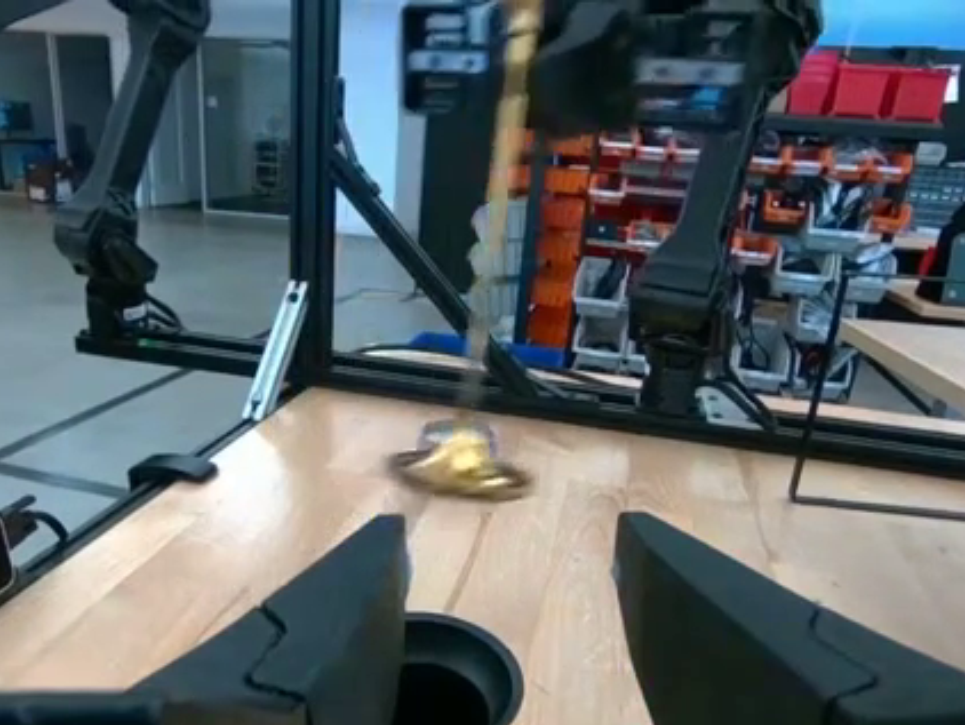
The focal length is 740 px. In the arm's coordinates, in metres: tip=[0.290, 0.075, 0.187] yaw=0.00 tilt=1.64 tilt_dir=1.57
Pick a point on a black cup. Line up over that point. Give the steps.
Black cup: pixel (458, 705)
Going straight down, the gripper lands at: (497, 677)
Gap right in the image ≈ -0.006 m
Gap up in the image ≈ 0.004 m
Image right, in the arm's axes = (cos(yaw), sin(yaw)) = (cos(0.00), sin(0.00)) = (1.000, 0.000)
Image up, in the arm's axes = (-sin(yaw), cos(yaw)) = (0.000, 1.000)
Move = gap right × image right + gap up × image up = -0.006 × (1.000, 0.000) + 0.004 × (0.000, 1.000) = (-0.006, 0.004) m
Goal = tip + move = (0.290, 0.075) + (-0.006, 0.004) = (0.284, 0.079) m
Length of the move = √((-0.006)² + 0.004²) = 0.007 m
Lined up already (within 0.02 m)? 0.007 < 0.02, so yes
